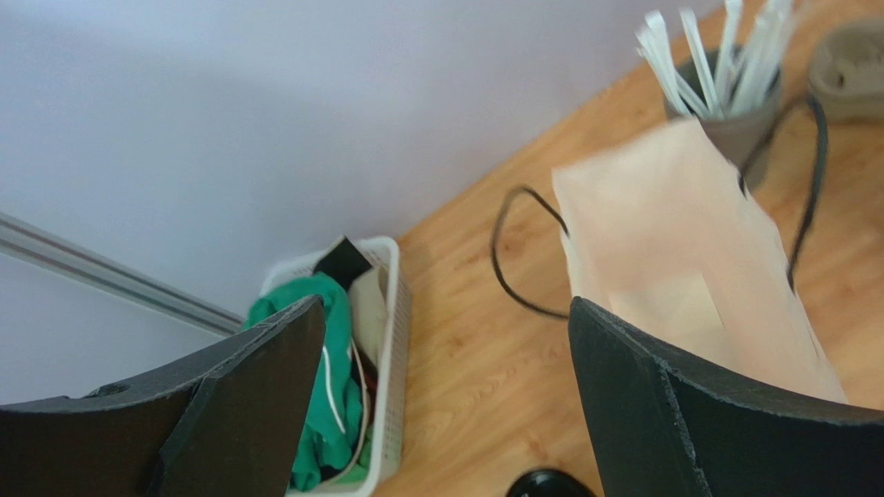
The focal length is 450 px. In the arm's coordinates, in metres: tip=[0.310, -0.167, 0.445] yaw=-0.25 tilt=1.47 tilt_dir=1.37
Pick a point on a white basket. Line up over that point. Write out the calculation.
White basket: pixel (389, 342)
Spot straight below the gripper: (636, 473)
Offset right in the image ≈ -0.249 m
Offset up in the image ≈ 0.150 m
Image right, in the arm's axes = (cos(yaw), sin(yaw)) = (cos(-0.25), sin(-0.25)) = (0.969, -0.247)
Image up, in the arm's axes = (-sin(yaw), cos(yaw)) = (0.247, 0.969)
Move = offset right × image right + offset up × image up = -0.249 × (0.969, -0.247) + 0.150 × (0.247, 0.969) = (-0.204, 0.207) m
Goal = tip + move = (0.310, -0.167) + (-0.204, 0.207) = (0.106, 0.040) m
Length of the move = √((-0.204)² + 0.207²) = 0.291 m
Lined up before the move (within 0.02 m)? 0.291 ≥ 0.02, so no
